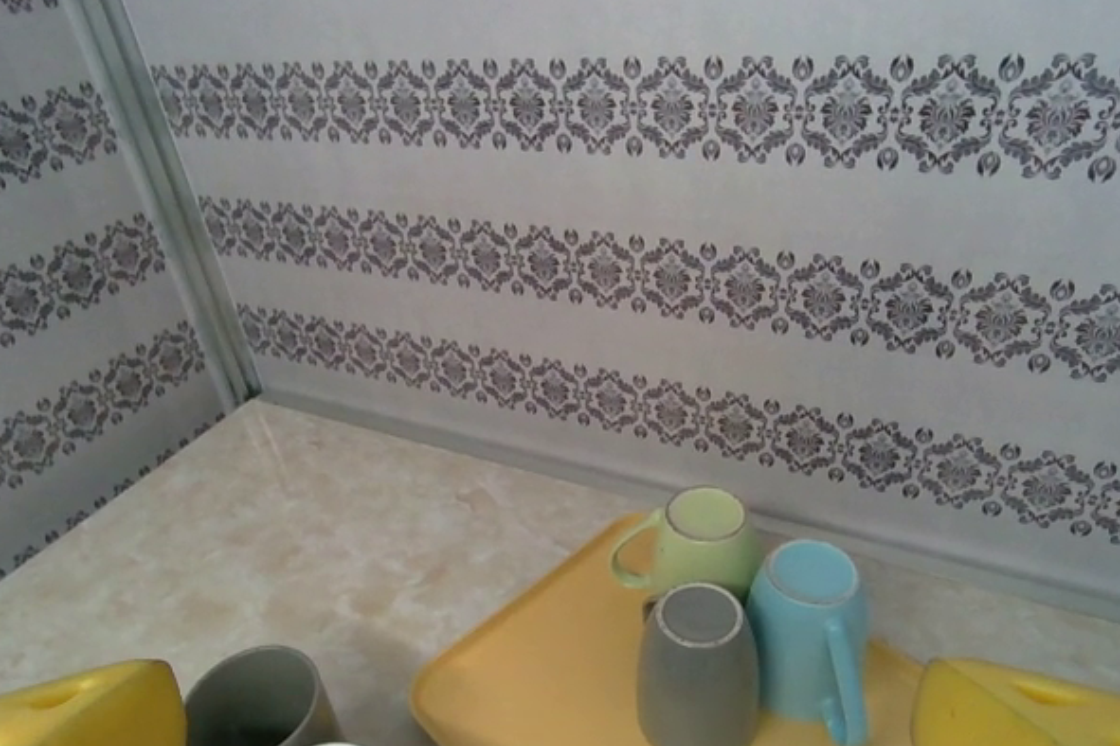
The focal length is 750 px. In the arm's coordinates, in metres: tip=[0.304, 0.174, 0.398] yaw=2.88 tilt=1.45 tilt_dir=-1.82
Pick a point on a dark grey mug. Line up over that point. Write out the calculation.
Dark grey mug: at (260, 709)
Going straight down, the gripper lands: below the image
Error right in the image ≈ -0.209 m
Error up in the image ≈ 0.229 m
Image right, in the arm's axes = (cos(yaw), sin(yaw)) = (cos(2.88), sin(2.88)) = (-0.966, 0.259)
Image up, in the arm's axes = (-sin(yaw), cos(yaw)) = (-0.259, -0.966)
Move = error right · image right + error up · image up = -0.209 · (-0.966, 0.259) + 0.229 · (-0.259, -0.966) = (0.143, -0.275) m
New position = tip + move = (0.304, 0.174) + (0.143, -0.275) = (0.447, -0.101) m
Distance to move = √(0.143² + (-0.275)²) = 0.310 m
Lined up before moving (within 0.02 m)? 0.310 ≥ 0.02, so no
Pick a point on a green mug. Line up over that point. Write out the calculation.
Green mug: at (705, 540)
Going straight down, the gripper lands: below the image
Error right in the image ≈ 0.080 m
Error up in the image ≈ 0.315 m
Image right, in the arm's axes = (cos(yaw), sin(yaw)) = (cos(2.88), sin(2.88)) = (-0.966, 0.259)
Image up, in the arm's axes = (-sin(yaw), cos(yaw)) = (-0.259, -0.966)
Move = error right · image right + error up · image up = 0.080 · (-0.966, 0.259) + 0.315 · (-0.259, -0.966) = (-0.159, -0.284) m
New position = tip + move = (0.304, 0.174) + (-0.159, -0.284) = (0.145, -0.110) m
Distance to move = √((-0.159)² + (-0.284)²) = 0.325 m
Lined up before moving (within 0.02 m)? 0.325 ≥ 0.02, so no
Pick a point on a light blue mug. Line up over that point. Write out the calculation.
Light blue mug: at (806, 610)
Going straight down, the gripper lands: below the image
Error right in the image ≈ 0.130 m
Error up in the image ≈ 0.253 m
Image right, in the arm's axes = (cos(yaw), sin(yaw)) = (cos(2.88), sin(2.88)) = (-0.966, 0.259)
Image up, in the arm's axes = (-sin(yaw), cos(yaw)) = (-0.259, -0.966)
Move = error right · image right + error up · image up = 0.130 · (-0.966, 0.259) + 0.253 · (-0.259, -0.966) = (-0.191, -0.211) m
New position = tip + move = (0.304, 0.174) + (-0.191, -0.211) = (0.113, -0.037) m
Distance to move = √((-0.191)² + (-0.211)²) = 0.285 m
Lined up before moving (within 0.02 m)? 0.285 ≥ 0.02, so no
